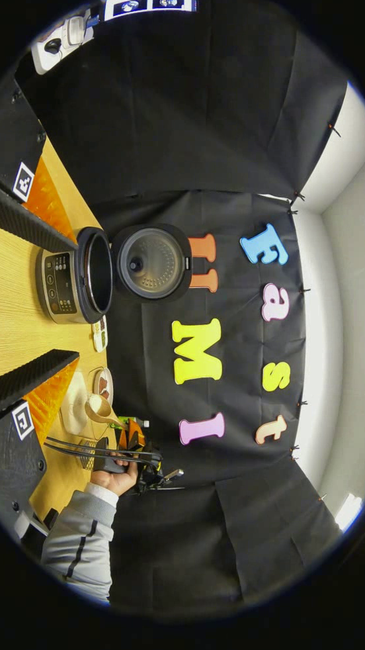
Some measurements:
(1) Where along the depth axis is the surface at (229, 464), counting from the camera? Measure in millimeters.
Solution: Approx. 1191 mm
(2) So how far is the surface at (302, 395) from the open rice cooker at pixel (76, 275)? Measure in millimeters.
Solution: Approx. 1707 mm
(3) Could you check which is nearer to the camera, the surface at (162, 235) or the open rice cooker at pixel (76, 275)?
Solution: The open rice cooker at pixel (76, 275)
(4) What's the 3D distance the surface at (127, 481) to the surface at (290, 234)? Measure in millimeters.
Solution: Approx. 1624 mm
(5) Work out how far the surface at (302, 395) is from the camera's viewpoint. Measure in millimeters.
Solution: Approx. 1287 mm
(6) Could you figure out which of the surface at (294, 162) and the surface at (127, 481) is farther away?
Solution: The surface at (294, 162)
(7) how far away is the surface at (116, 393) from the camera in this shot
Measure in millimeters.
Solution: Approx. 1109 mm
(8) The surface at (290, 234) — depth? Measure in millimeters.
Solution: Approx. 1196 mm
